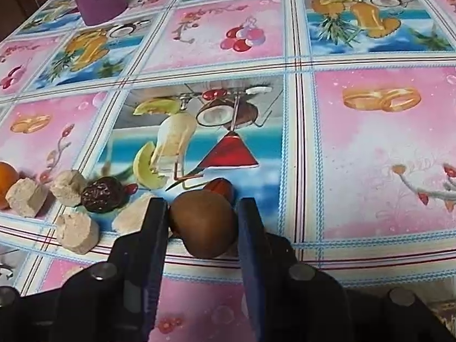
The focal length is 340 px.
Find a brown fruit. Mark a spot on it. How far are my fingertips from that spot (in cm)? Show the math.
Where the fingertips would meet: pixel (202, 217), depth ≈ 12.9 cm
Brown fruit: pixel (204, 221), depth ≈ 11.2 cm
Ahead = object depth - fingertip depth = 11.2 - 12.9 = -1.7 cm
Right of the fingertips ≈ 0.0 cm
Down from the fingertips ≈ -0.4 cm
Straight-line distance = √(ahead² + right² + down²) = √((-1.7)² + 0.0² + (-0.4)²) = 1.7 cm
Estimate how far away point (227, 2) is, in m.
0.359
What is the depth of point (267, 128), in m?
0.205
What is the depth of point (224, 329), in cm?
12.6
